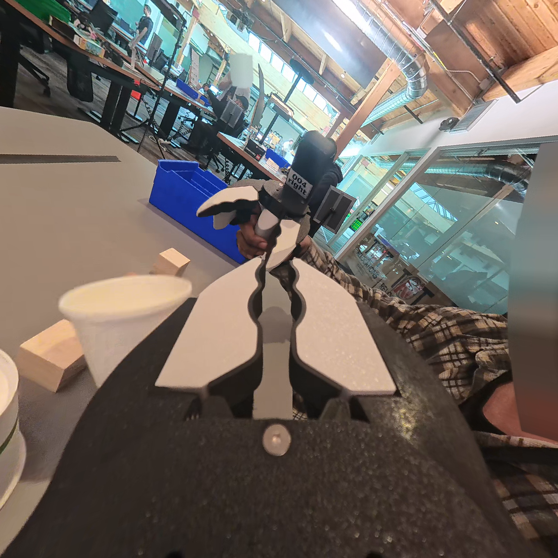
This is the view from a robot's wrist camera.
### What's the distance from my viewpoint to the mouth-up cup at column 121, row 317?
The z-distance from the camera to the mouth-up cup at column 121, row 317 is 0.15 m.

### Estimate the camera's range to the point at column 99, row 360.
The camera is separated from the point at column 99, row 360 by 0.16 m.

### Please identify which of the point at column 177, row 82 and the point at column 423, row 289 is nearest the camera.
Checking the point at column 177, row 82 against the point at column 423, row 289, the one with less depth is the point at column 423, row 289.

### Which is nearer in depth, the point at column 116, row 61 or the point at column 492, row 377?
Measured from the camera, the closer of the point at column 116, row 61 and the point at column 492, row 377 is the point at column 492, row 377.

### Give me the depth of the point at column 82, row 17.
The depth at the point at column 82, row 17 is 2.06 m.

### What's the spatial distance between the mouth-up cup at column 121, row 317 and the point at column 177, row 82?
A string stretched from the mouth-up cup at column 121, row 317 to the point at column 177, row 82 would measure 4.70 m.

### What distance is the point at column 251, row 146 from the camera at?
The image puts the point at column 251, row 146 at a depth of 1.79 m.

